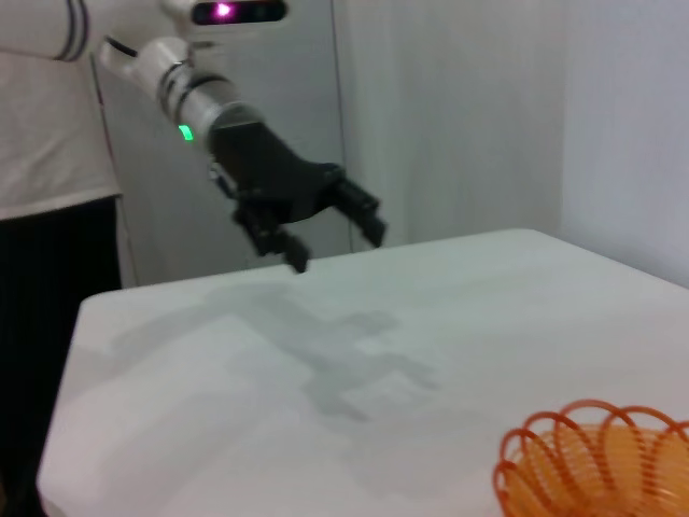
- the surface at x=523, y=350 z distance from camera (m): 0.57
- the surface at x=107, y=449 or the surface at x=450, y=201 in front: surface at x=107, y=449
- depth to the surface at x=341, y=53 (m): 2.01
- lens-to-surface at x=334, y=141 distance (m): 2.11
- 3D distance between the surface at x=292, y=81 and the surface at x=107, y=449 (m): 1.71
- distance between the surface at x=450, y=201 and the surface at x=334, y=141 (m): 0.73
- distance the surface at x=341, y=53 to the surface at x=523, y=350 (m): 1.61
